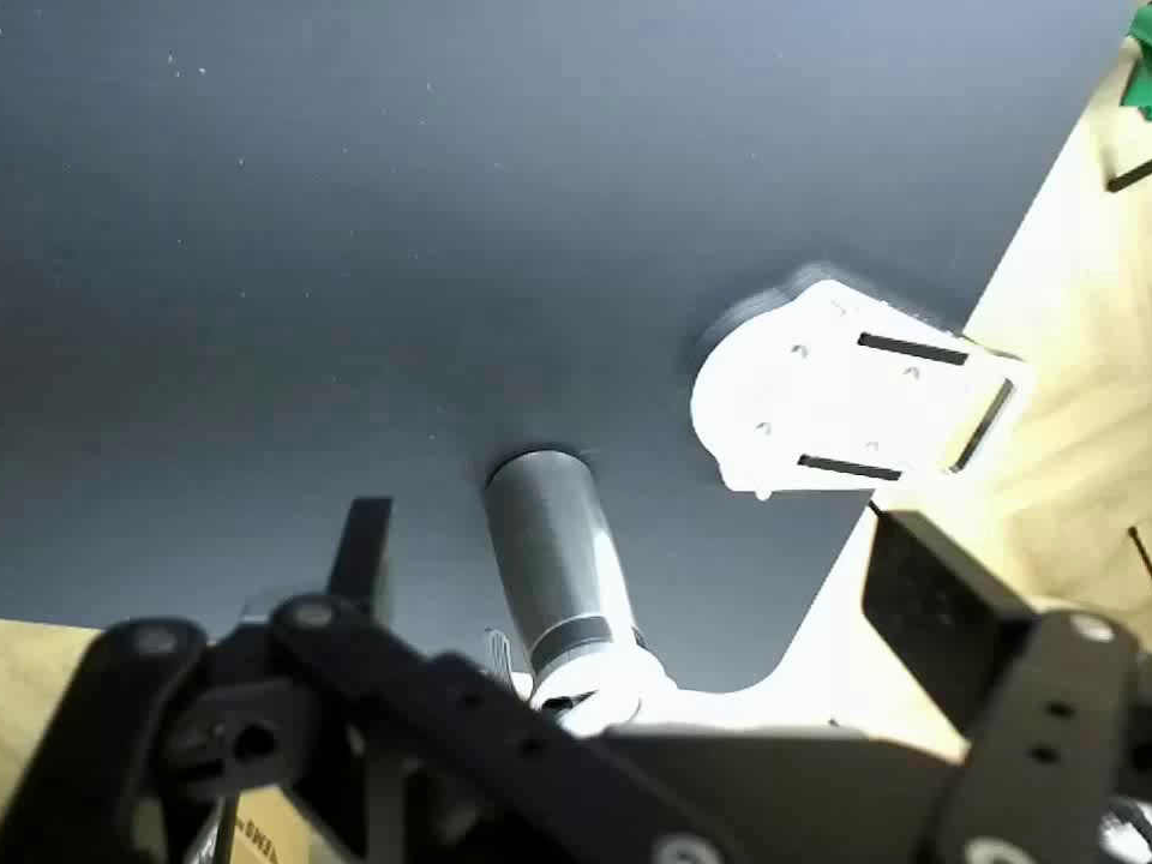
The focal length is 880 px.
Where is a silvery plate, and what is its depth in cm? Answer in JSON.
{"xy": [814, 403], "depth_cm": 71.1}
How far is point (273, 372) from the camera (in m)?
0.670
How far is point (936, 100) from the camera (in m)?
0.616
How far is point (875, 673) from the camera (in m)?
2.004
